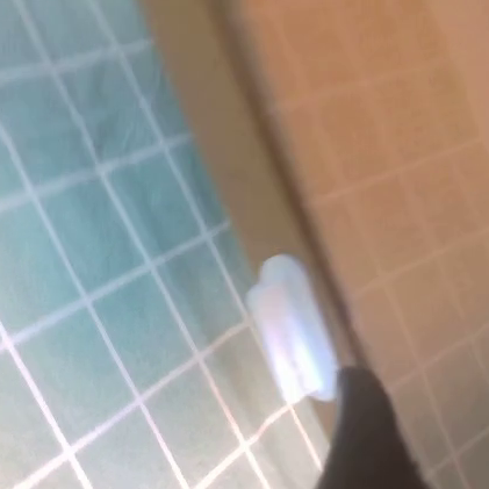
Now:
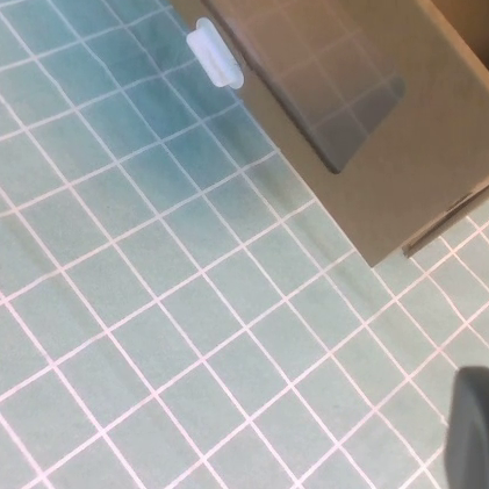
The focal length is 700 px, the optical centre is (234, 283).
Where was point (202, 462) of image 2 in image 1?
out of view
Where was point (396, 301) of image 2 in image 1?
out of view
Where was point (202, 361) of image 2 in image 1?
out of view
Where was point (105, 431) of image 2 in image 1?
out of view
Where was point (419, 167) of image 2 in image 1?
out of view
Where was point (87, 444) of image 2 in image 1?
out of view
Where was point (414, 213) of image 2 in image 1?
out of view
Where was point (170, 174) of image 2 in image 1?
[95, 365]
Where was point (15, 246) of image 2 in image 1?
out of view
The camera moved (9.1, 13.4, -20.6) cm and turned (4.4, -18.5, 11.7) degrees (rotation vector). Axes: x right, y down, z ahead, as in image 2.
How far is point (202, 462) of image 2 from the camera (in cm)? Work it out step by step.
In image 1: out of view, so can't triangulate
Depth by eye ≈ 41.2 cm
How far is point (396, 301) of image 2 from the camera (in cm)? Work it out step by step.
In image 1: out of view, so can't triangulate
Depth by eye ≈ 51.9 cm
